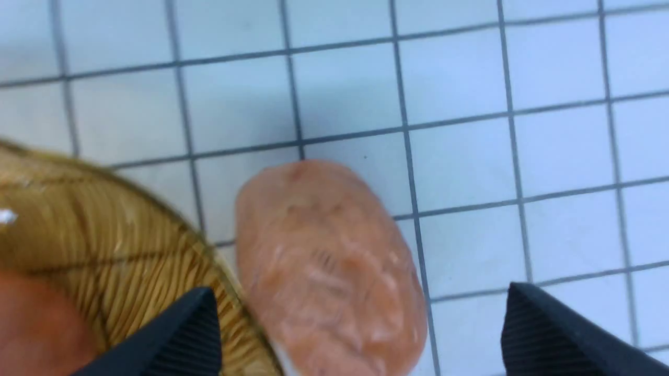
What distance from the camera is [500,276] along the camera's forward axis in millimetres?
213

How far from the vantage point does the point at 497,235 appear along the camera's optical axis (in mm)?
212

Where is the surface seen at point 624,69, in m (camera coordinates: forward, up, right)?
(0.211, 0.057, 0.124)

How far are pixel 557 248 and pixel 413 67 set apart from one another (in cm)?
10.4

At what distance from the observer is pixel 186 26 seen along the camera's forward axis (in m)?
0.20

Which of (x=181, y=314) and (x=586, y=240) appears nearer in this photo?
(x=181, y=314)

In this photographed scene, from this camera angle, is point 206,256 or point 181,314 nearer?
point 181,314

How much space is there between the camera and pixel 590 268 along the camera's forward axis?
0.706ft

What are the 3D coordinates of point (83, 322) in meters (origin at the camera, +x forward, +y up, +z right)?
(0.200, -0.053, -0.110)

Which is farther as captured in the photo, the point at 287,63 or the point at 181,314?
the point at 287,63

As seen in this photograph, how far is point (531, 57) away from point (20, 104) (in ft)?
0.71

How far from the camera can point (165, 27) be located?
0.20 m

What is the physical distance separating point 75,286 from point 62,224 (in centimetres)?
2.7

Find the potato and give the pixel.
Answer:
(324, 261)

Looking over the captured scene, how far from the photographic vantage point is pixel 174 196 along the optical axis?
0.20m

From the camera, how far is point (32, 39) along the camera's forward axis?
0.641ft

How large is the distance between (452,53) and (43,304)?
0.650 feet

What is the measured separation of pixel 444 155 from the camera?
208 mm
